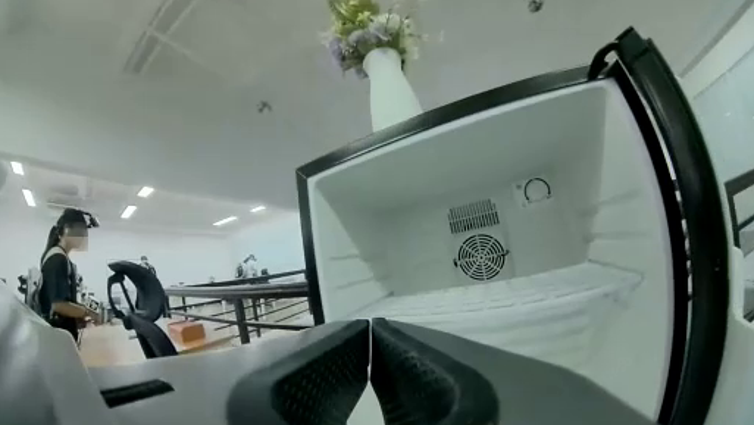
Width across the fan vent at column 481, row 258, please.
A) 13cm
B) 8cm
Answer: B
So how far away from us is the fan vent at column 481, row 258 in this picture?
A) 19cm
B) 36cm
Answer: B
